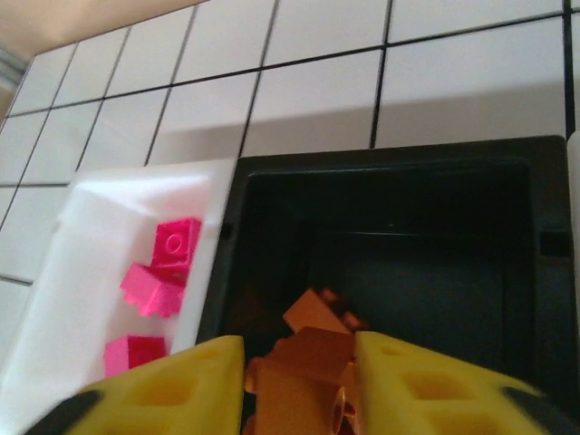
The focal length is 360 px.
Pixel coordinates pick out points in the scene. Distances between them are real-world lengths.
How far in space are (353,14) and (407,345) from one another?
0.260 metres

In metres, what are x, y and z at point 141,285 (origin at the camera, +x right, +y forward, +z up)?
(-0.092, 0.223, -0.040)

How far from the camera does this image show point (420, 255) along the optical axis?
18.5 centimetres

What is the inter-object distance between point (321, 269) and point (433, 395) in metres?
0.135

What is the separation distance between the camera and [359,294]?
19.2 centimetres

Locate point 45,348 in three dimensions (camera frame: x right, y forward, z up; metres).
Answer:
(-0.134, 0.195, -0.070)

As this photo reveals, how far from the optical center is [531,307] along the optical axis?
0.098 meters

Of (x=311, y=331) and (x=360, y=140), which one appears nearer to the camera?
(x=311, y=331)

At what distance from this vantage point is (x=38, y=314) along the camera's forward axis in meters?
0.192

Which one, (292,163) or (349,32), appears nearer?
(292,163)

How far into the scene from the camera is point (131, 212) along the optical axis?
23.9 centimetres

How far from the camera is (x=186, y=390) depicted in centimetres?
6.7

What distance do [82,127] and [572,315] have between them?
43.1 centimetres

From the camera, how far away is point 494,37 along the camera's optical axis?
21.0 cm

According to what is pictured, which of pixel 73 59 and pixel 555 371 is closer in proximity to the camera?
pixel 555 371

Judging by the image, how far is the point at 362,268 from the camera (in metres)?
0.195

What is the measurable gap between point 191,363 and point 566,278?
0.320 ft

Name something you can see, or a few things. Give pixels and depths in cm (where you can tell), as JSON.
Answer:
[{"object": "black tray", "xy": [380, 154], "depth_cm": 13.1}, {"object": "white tray", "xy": [91, 227], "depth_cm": 21.6}, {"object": "orange brick", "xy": [314, 350]}]
